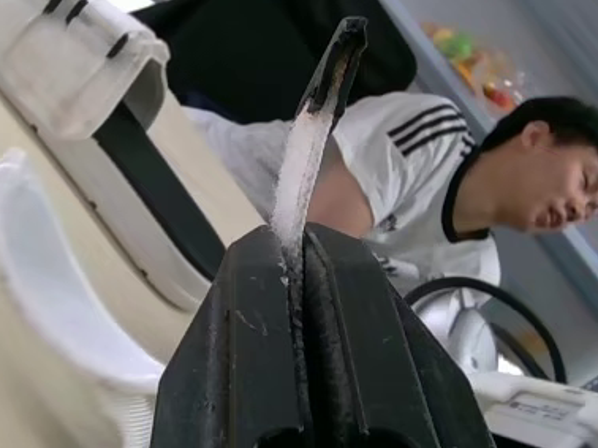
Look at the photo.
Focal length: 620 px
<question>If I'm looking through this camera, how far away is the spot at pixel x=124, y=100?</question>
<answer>15.1 in</answer>
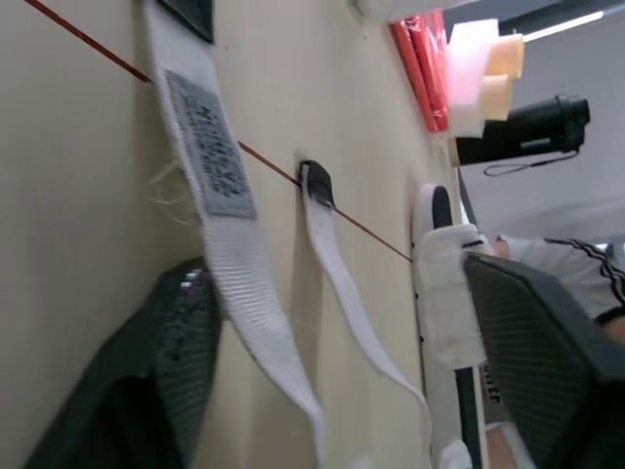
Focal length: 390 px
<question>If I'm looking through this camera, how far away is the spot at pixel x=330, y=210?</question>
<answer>6.3 in</answer>
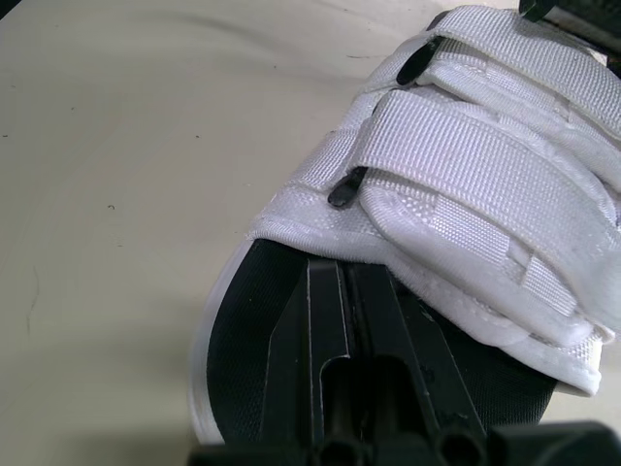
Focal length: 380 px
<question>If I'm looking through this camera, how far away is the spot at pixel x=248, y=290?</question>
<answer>3.6 in</answer>
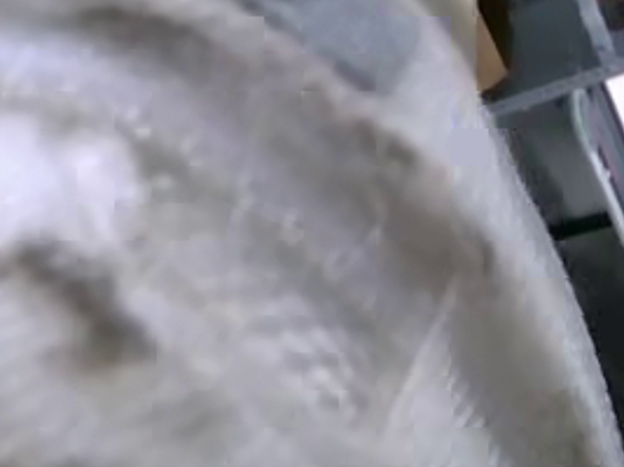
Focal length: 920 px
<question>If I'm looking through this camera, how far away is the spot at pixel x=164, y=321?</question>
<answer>2.4 in</answer>
